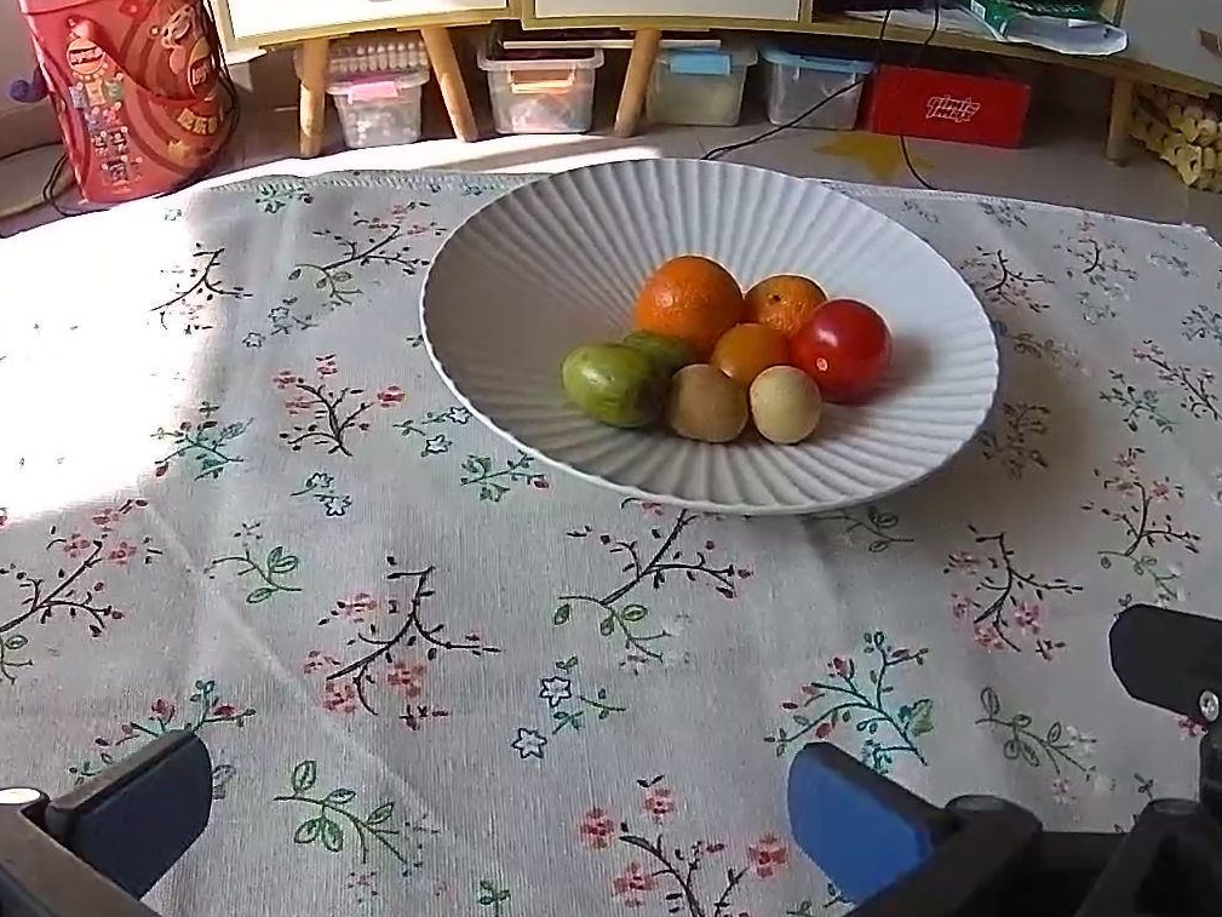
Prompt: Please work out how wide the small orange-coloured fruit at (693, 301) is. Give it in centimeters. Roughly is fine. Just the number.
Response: 4

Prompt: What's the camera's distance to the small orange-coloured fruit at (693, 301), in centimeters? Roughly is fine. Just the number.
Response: 31

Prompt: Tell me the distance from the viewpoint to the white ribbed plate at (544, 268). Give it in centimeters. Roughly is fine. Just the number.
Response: 35

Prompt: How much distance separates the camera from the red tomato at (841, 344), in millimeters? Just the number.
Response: 285

